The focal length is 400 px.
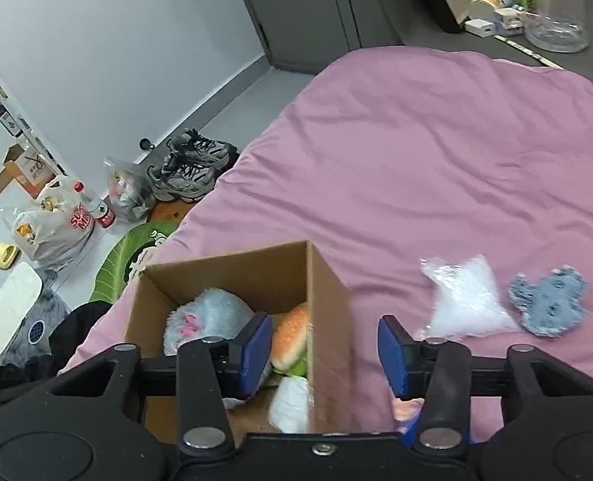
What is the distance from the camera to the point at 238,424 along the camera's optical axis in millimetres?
305

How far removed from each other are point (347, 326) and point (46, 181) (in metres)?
1.675

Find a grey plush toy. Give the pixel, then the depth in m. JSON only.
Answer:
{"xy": [204, 311], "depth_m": 0.309}

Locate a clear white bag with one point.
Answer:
(464, 295)

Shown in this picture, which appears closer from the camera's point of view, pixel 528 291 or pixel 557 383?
pixel 557 383

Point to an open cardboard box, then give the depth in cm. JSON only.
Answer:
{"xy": [328, 301], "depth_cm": 27.5}

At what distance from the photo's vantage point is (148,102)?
1.300 m

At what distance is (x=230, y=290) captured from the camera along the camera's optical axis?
331 mm

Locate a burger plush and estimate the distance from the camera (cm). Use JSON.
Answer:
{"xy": [290, 339], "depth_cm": 29.4}

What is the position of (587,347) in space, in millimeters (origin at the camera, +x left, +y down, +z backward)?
(-215, 83, -235)

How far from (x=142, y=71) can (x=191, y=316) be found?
1205mm

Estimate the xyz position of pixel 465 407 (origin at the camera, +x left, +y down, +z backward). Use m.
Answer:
(-0.030, 0.031, -0.064)

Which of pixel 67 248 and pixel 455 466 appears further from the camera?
pixel 67 248

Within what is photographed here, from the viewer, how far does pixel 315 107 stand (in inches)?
20.48

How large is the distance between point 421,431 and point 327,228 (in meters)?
0.344

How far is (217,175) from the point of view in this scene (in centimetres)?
120.8

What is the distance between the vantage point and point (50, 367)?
87.0 centimetres

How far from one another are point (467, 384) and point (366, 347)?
24.7 centimetres

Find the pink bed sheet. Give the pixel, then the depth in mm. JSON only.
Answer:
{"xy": [474, 151], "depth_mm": 387}

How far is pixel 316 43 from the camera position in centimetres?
136.6

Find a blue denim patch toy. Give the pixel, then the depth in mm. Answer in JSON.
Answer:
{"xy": [550, 301], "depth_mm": 257}

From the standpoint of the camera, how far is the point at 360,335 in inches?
12.62

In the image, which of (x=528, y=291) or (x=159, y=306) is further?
(x=159, y=306)
